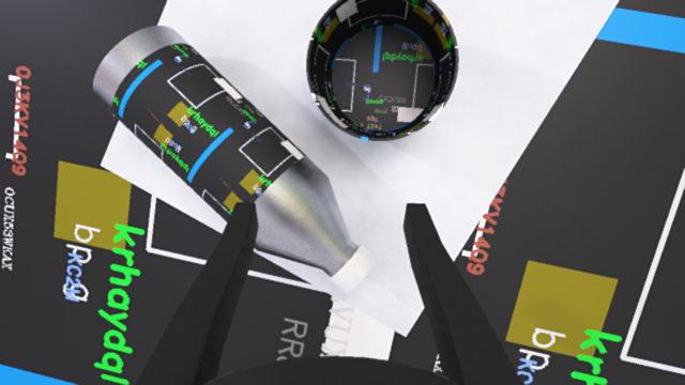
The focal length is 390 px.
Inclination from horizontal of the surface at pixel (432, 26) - 87°
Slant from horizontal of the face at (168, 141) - 19°
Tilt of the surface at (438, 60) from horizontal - 83°
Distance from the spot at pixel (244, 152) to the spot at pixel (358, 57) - 0.10m
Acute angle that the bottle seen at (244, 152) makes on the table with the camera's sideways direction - 43°
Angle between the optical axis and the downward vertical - 11°
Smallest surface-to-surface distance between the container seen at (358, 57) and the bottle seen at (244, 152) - 0.03m
